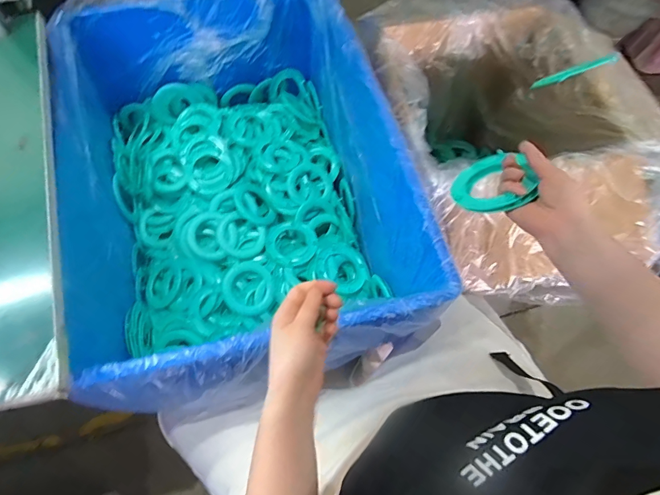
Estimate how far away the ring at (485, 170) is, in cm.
50.8
